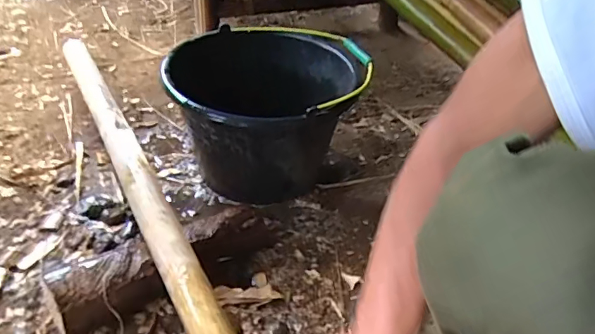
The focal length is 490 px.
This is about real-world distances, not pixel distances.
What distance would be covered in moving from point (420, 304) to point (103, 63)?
0.91 metres

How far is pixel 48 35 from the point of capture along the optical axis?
1.14m

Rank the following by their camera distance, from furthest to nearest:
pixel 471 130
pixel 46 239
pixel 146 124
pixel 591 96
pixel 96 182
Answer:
pixel 146 124, pixel 96 182, pixel 46 239, pixel 471 130, pixel 591 96

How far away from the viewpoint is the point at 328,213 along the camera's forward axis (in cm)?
75.3

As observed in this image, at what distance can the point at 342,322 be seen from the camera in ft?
1.94

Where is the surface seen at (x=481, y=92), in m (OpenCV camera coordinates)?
(0.142, -0.057, 0.379)

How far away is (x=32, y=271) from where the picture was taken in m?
0.61

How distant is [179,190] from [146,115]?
0.723ft

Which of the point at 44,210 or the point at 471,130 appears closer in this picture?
the point at 471,130

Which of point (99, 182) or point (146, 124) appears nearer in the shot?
point (99, 182)

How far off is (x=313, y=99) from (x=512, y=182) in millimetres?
596

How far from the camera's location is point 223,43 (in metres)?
0.77

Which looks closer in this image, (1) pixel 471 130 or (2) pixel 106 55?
(1) pixel 471 130

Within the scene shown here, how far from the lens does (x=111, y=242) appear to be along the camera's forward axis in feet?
2.14

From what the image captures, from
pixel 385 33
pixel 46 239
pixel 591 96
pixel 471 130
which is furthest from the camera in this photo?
pixel 385 33

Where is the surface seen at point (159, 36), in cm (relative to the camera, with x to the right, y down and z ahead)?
(-33.6, -31.7, 119.8)

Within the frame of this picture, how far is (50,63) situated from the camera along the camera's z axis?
1.03m

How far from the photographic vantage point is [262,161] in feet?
2.19

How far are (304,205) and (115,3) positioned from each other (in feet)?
2.99

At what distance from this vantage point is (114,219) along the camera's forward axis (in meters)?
0.69

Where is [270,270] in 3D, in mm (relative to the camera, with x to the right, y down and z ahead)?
(-36, 138, 653)

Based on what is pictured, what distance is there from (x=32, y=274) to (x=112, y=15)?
863mm

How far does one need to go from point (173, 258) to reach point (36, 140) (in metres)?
0.44
